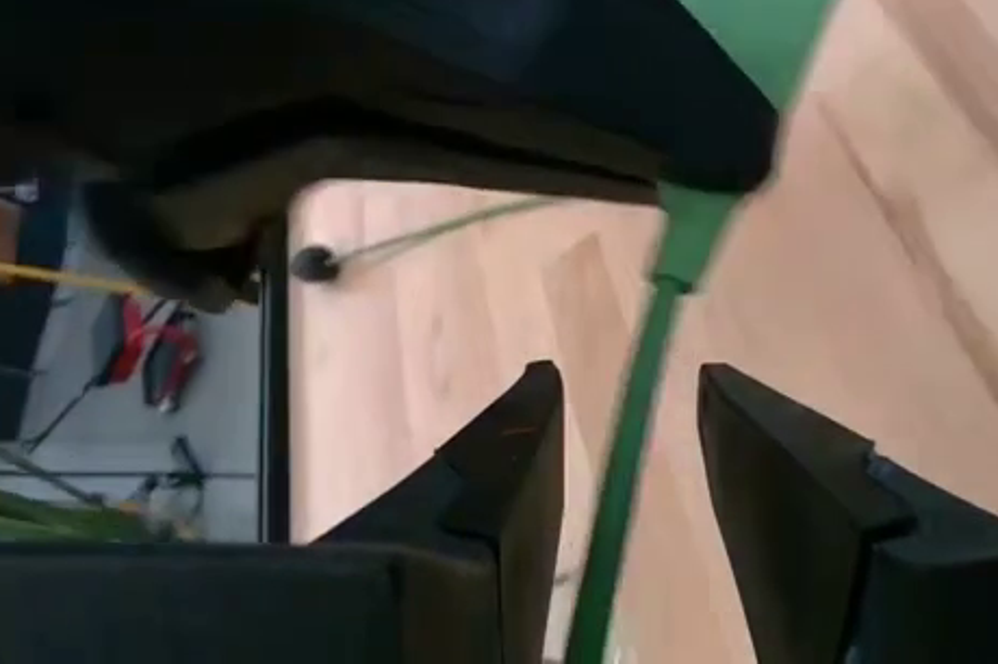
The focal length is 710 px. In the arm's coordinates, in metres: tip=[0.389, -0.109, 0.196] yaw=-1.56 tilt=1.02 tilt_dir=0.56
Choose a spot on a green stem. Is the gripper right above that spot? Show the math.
Green stem: at (662, 296)
Spot straight below the gripper: (974, 526)
Error right in the image ≈ 0.019 m, after correcting for the viewing angle (in raw pixels, the point is left of the landing spot)
Error up in the image ≈ 0.004 m
Image right, in the arm's axes = (cos(yaw), sin(yaw)) = (cos(-1.56), sin(-1.56)) = (0.011, -1.000)
Image up, in the arm's axes = (-sin(yaw), cos(yaw)) = (1.000, 0.011)
Move = error right * image right + error up * image up = 0.019 * (0.011, -1.000) + 0.004 * (1.000, 0.011) = (0.004, -0.019) m
New position = tip + move = (0.389, -0.109) + (0.004, -0.019) = (0.393, -0.128) m
Length of the move = sqrt(0.004^2 + (-0.019)^2) = 0.019 m
Lined up (within 0.02 m)? 0.019 < 0.02, so yes
